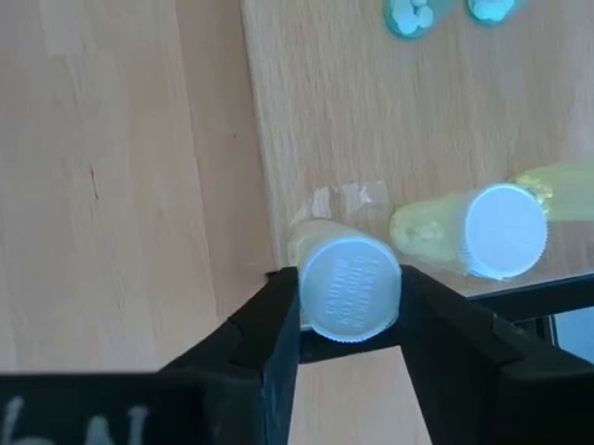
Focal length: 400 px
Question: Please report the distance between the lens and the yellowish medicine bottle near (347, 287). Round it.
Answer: 10 centimeters

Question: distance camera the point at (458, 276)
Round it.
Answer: 15 centimeters

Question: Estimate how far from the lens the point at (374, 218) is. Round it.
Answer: 17 centimeters

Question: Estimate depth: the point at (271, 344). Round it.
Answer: 7 centimeters

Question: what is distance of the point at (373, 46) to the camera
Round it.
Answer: 17 centimeters

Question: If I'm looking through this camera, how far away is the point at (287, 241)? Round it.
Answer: 16 centimeters

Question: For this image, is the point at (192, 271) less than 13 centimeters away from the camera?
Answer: no

